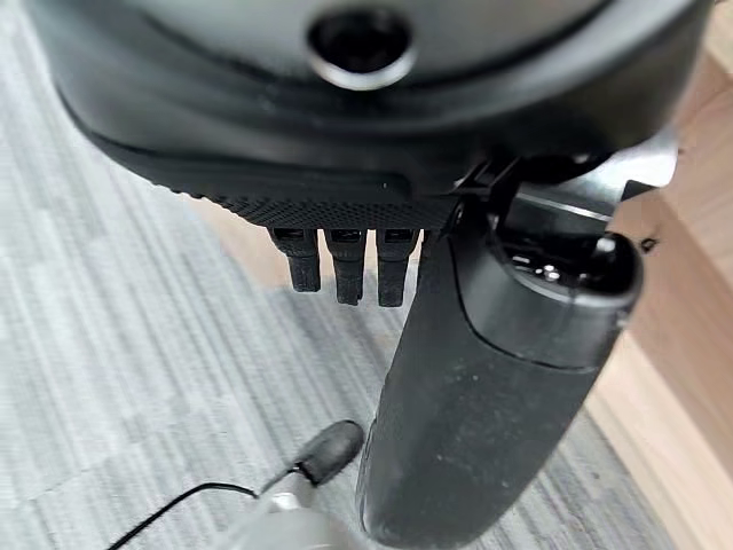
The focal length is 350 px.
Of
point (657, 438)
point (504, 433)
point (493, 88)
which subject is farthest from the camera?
point (657, 438)

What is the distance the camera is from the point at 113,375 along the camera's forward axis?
1.739 feet

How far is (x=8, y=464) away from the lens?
1.614 ft

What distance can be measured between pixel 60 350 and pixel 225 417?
0.904 feet

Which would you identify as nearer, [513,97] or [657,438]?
[513,97]

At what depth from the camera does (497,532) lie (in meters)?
0.51

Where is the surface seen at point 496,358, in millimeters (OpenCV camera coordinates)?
(19, 12, 59)

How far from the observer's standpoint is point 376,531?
9.5cm

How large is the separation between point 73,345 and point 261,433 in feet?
1.05

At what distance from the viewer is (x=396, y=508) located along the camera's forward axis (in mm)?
87

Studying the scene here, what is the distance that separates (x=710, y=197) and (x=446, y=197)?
0.58 m

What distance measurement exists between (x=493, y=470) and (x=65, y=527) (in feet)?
2.26

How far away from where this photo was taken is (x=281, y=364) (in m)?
0.55

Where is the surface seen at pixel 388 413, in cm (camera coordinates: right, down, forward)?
(0.2, 3.0, 8.5)

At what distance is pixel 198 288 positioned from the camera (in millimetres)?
567

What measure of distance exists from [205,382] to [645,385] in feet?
2.06

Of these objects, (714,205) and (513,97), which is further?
(714,205)

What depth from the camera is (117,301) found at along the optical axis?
553 millimetres

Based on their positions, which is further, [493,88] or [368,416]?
[368,416]

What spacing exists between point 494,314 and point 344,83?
0.04 meters

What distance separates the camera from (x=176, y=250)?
57.6cm

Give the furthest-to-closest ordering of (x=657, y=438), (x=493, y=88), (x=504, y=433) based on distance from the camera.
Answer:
(x=657, y=438), (x=504, y=433), (x=493, y=88)

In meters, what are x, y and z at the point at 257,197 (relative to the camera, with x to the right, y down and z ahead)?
(-0.023, -0.016, 0.063)
